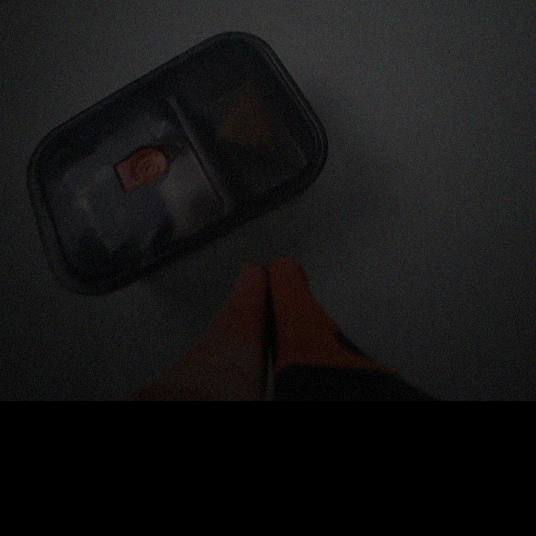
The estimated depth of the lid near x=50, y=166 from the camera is 0.318 meters.
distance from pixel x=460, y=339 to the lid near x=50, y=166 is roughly 0.334 meters
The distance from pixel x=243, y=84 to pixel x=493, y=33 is 0.229 meters.
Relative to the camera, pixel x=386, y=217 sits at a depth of 0.340 meters.
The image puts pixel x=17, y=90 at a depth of 0.439 meters.
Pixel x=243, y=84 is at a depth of 0.311 meters.
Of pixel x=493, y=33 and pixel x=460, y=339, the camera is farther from pixel x=493, y=33.
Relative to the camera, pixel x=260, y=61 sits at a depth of 0.311 meters.
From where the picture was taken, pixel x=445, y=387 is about 0.301 meters away.
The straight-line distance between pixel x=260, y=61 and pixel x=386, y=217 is 0.161 meters.
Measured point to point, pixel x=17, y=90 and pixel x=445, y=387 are 0.484 meters apart.
